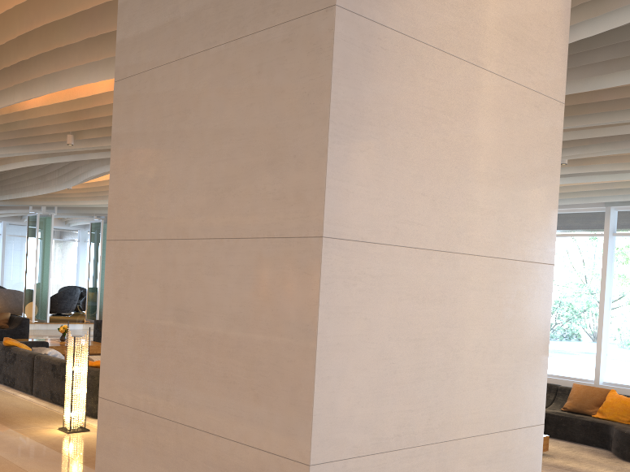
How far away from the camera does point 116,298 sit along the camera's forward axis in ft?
9.12

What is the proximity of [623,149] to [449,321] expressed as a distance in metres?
7.13

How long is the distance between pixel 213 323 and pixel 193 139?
24.9 inches

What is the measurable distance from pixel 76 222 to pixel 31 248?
18.2 ft

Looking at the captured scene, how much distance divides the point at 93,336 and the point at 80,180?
675cm

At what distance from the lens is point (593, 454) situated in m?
7.91

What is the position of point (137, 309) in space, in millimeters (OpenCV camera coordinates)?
(-655, 271, 2657)

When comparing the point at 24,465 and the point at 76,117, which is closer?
the point at 24,465

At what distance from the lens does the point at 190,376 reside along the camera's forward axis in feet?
7.78

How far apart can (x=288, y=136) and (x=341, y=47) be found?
0.28 meters

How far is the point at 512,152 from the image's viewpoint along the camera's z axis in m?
2.60

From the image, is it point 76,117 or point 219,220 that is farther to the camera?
point 76,117

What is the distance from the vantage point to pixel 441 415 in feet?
7.60

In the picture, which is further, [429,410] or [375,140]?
[429,410]

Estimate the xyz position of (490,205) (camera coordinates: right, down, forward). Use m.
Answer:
(0.61, -0.10, 2.51)

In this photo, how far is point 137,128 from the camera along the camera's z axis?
2752mm

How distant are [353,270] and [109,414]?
130 cm

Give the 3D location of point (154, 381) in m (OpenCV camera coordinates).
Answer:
(-0.57, 0.52, 2.54)

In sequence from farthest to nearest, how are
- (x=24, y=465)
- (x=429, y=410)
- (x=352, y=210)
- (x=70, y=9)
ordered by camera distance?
(x=24, y=465) > (x=70, y=9) > (x=429, y=410) > (x=352, y=210)

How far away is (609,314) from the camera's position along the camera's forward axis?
13389 millimetres

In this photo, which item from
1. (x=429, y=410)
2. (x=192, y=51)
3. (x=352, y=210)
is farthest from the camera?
(x=192, y=51)

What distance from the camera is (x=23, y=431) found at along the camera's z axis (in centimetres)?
759

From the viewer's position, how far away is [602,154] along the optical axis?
28.8 feet
